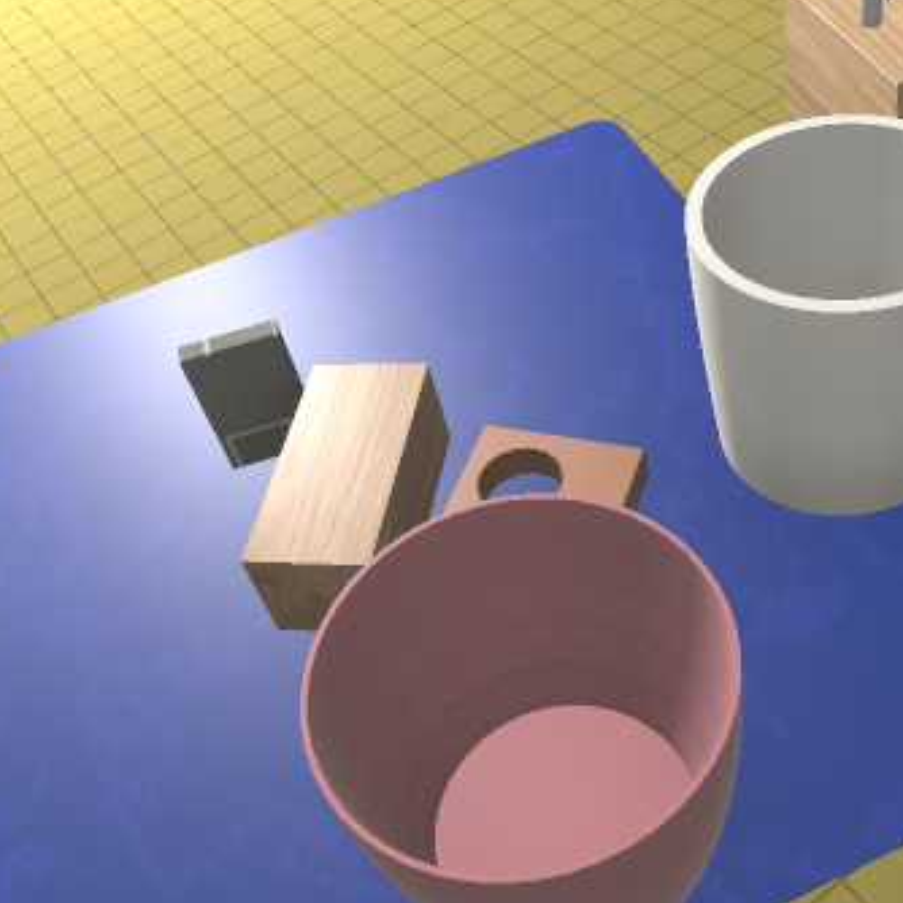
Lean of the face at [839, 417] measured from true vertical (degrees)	3 degrees
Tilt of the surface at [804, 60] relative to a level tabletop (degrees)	90 degrees
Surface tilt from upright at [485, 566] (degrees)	4 degrees
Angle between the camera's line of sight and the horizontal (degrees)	46 degrees
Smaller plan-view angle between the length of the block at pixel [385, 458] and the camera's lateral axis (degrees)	79 degrees
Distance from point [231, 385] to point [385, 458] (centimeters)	7.0 centimetres
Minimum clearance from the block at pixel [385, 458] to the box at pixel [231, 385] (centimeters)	0.6 centimetres
